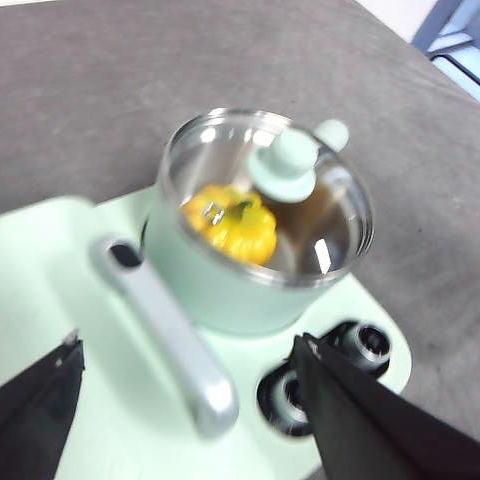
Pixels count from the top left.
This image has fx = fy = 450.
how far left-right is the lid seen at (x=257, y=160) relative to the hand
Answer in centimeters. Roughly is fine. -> Lining my fingers up with the lid seen at (x=257, y=160) takes a sideways move of 4 cm right.
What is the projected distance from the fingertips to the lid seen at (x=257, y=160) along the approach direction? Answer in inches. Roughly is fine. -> The lid seen at (x=257, y=160) lies ahead of the gripper tips, along the gripper axis, by 8 in.
